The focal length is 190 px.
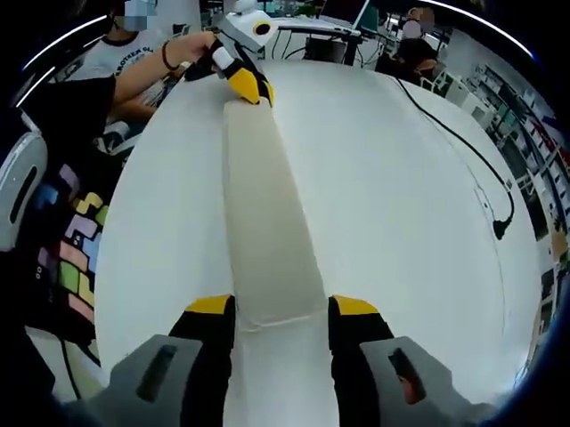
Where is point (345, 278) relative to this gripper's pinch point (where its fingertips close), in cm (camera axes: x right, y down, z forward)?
(4.0, -0.1, 1.2)

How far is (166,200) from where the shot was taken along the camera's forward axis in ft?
0.554

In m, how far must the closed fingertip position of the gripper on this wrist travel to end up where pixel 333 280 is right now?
0.032

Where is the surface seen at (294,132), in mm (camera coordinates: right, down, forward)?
(15, -100, 220)

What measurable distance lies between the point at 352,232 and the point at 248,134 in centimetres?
12.9

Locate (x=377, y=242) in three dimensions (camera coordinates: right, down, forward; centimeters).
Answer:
(8.7, 2.8, 15.4)

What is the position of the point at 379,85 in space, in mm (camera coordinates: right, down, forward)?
(241, -312, 338)

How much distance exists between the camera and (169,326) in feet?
0.373

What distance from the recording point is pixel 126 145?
0.340m

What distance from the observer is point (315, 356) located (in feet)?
0.361

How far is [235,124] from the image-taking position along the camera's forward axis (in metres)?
0.168

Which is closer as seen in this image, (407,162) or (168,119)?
(407,162)

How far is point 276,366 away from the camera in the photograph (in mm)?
106

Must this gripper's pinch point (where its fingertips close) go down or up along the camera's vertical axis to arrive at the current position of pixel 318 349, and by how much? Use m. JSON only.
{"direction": "down", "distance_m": 0.049}

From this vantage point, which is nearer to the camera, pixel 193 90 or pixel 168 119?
pixel 168 119

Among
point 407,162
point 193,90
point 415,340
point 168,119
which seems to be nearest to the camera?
point 415,340

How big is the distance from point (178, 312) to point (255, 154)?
148 mm

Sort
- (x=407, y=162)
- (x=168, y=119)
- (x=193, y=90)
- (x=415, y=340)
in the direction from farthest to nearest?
(x=193, y=90) > (x=168, y=119) > (x=407, y=162) > (x=415, y=340)

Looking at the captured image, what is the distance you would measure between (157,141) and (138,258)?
17.0 centimetres

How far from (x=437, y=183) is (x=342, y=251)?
189mm

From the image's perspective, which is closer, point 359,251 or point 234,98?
point 359,251

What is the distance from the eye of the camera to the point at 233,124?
0.552 feet

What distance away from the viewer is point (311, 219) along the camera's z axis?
0.164 metres

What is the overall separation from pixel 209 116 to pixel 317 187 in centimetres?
19.4

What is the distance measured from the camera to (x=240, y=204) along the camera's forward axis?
0.132m

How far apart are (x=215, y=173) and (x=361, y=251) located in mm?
160

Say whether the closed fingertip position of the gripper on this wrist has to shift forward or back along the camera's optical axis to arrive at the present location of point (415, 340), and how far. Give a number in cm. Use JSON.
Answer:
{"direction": "back", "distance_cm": 1.9}
